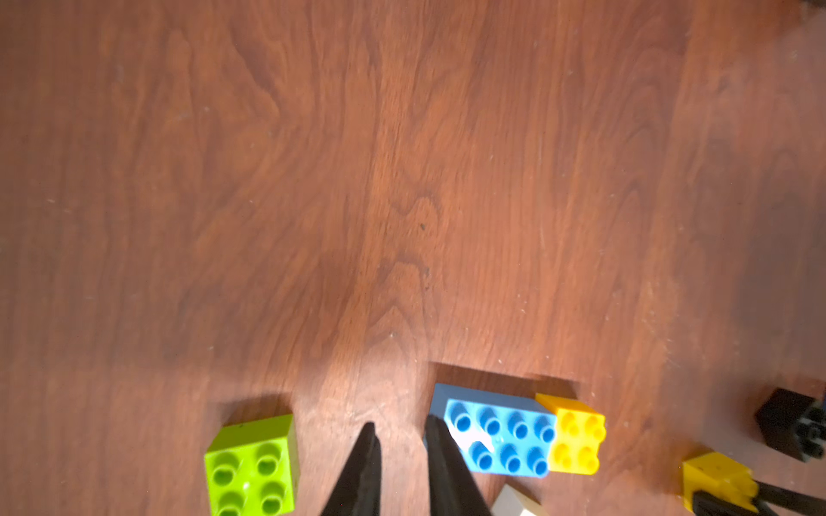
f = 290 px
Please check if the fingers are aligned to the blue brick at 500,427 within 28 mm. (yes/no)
no
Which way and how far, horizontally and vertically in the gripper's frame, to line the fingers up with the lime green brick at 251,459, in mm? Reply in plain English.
Move the gripper 65 mm to the left and 34 mm down.
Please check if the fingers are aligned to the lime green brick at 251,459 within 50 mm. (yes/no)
no
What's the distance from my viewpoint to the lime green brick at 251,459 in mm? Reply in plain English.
Estimated at 119 mm.
